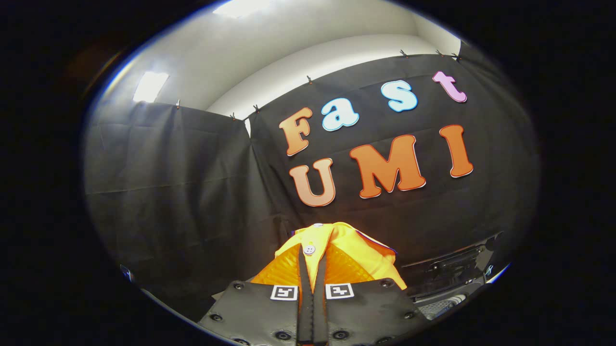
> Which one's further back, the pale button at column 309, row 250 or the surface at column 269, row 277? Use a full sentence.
Measured from the camera, the farther of the pale button at column 309, row 250 and the surface at column 269, row 277 is the pale button at column 309, row 250.
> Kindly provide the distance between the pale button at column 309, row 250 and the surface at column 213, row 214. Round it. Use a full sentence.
Measured point to point, the pale button at column 309, row 250 and the surface at column 213, row 214 are 0.84 metres apart.
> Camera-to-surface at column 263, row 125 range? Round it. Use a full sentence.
From the lens, the surface at column 263, row 125 is about 1.20 metres away.
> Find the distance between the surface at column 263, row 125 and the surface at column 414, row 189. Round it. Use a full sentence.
Taking depth into account, the surface at column 263, row 125 and the surface at column 414, row 189 are 1.23 metres apart.
